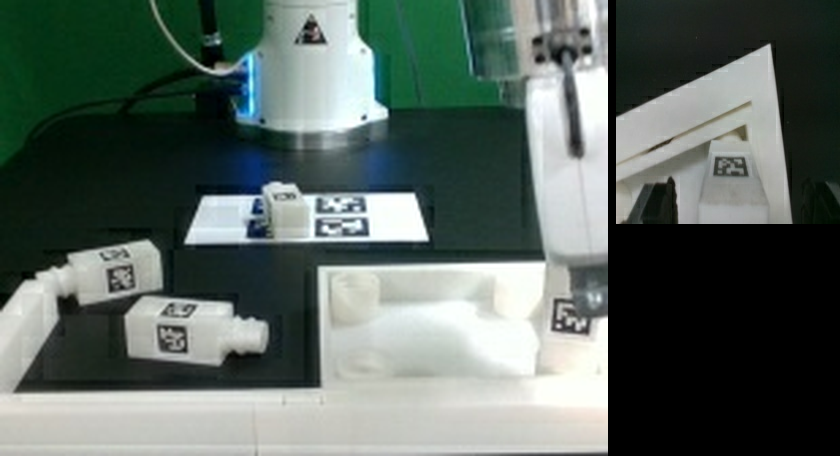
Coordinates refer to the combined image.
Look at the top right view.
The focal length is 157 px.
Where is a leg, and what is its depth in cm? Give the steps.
Location: (732, 180)
Edges: (703, 182), (760, 182)
Apparent size = 760 - 703 = 57 px
True size ≈ 2.9 cm
Depth = focal length * true size / apparent size = 157 * 2.9 / 57 = 8.0 cm
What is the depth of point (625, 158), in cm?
12.7
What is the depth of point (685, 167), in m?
0.155
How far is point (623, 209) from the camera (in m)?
0.155
